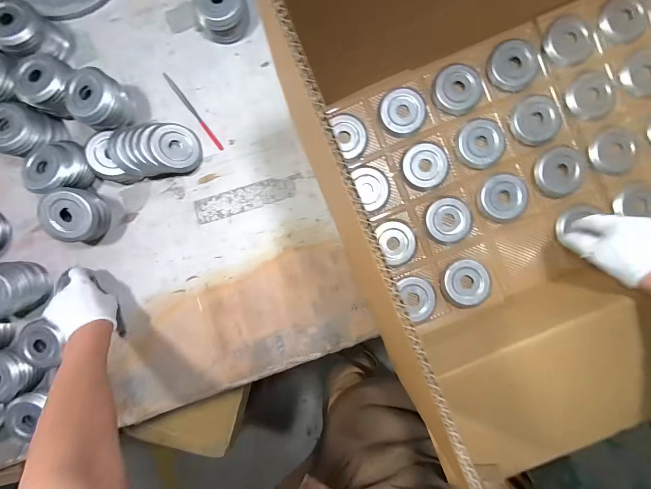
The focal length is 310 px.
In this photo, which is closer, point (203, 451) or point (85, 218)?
point (85, 218)

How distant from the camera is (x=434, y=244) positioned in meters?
0.54

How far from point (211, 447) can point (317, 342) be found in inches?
19.64

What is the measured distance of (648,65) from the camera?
553 millimetres

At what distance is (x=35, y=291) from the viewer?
1.811ft

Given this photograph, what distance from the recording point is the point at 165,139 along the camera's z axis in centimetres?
53.9

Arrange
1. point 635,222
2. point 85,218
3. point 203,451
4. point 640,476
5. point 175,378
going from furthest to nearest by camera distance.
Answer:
point 640,476
point 203,451
point 175,378
point 85,218
point 635,222

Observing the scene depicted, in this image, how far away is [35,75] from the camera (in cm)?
52.3

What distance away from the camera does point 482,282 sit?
52.7 cm

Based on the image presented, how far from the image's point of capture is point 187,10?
0.57m

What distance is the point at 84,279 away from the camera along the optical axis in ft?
1.68

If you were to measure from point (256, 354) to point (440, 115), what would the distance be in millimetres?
546

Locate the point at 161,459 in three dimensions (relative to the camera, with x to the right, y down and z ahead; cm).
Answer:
(-71.4, 93.8, 134.9)

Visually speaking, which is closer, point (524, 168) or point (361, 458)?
point (524, 168)

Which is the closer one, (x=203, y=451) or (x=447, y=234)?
(x=447, y=234)

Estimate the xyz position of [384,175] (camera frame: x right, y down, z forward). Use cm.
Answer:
(10.4, -12.1, 54.4)

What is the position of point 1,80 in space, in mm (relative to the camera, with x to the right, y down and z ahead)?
(-553, -280, 527)

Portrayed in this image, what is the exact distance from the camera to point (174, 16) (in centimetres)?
57.6

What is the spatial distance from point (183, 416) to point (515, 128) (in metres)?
1.00

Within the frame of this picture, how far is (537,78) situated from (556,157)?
0.15 meters

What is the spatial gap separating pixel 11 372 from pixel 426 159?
80.1 cm

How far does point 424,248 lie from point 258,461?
4.865 feet

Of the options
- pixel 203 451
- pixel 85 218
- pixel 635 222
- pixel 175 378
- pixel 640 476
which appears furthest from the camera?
pixel 640 476
